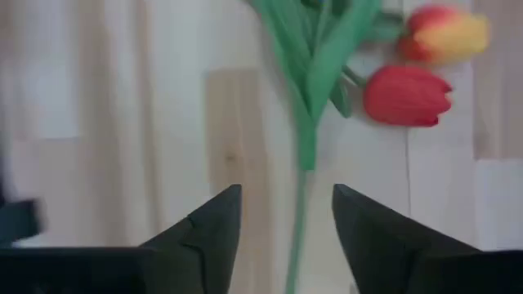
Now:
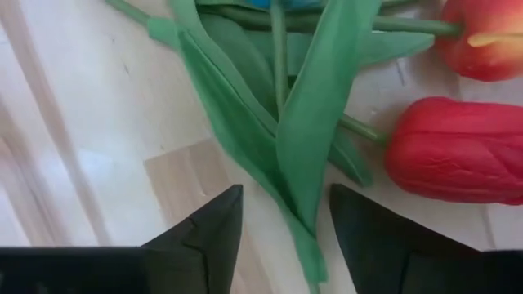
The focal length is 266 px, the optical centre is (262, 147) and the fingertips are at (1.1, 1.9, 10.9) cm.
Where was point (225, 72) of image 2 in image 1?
[288, 21]
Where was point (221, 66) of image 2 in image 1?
[287, 16]
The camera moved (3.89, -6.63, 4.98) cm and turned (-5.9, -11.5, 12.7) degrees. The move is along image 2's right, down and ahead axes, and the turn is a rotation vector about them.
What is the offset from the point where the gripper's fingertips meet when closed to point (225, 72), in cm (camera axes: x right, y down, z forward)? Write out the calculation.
Match in image 1: (288, 21)
Lens distortion: small
Without the rotation = (288, 21) rotated by (5.9, 11.5, -12.7) degrees = (312, -28)
Shift in y = -28 - 72 = -100 px
Pixels from centre = -28 - 147 = -175 px
Depth = (focal length · move down - pixels from centre · move ahead) / shift = (266 · (-6.63) - (-175) · 4.98) / (-100) = (-1763.58 - (-871.5)) / (-100) = -892.08 / (-100) = 8.9 cm
Right of the camera = (x - centre x) · depth / focal length = (225 - 262) · 8.9 / 266 = -1.2 cm
Down from the camera = (y - centre y) · depth / focal length = (72 - 147) · 8.9 / 266 = -2.5 cm
From the fingertips = (right, down, depth) - fingertips = (-1.2, -2.5, 8.9) - (1.1, 1.9, 10.9) = (-2.3, -4.4, -2.0) cm
Would the fingertips close on that exact spot? no
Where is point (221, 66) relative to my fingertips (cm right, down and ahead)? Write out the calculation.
Match in image 1: (287, 16)
Lens distortion: small
Without the rotation = (287, 16) rotated by (5.9, 11.5, -12.7) degrees = (309, -33)
Shift in y = -33 - 66 = -99 px
Pixels from centre = -33 - 147 = -180 px
Depth = (focal length · move down - pixels from centre · move ahead) / shift = (266 · (-6.63) - (-180) · 4.98) / (-99) = (-1763.58 - (-896.4)) / (-99) = -867.18 / (-99) = 8.8 cm
Right of the camera = (x - centre x) · depth / focal length = (221 - 262) · 8.8 / 266 = -1.4 cm
Down from the camera = (y - centre y) · depth / focal length = (66 - 147) · 8.8 / 266 = -2.7 cm
From the fingertips = (right, down, depth) - fingertips = (-1.4, -2.7, 8.8) - (1.1, 1.9, 10.9) = (-2.5, -4.6, -2.1) cm
Would the fingertips close on that exact spot? no
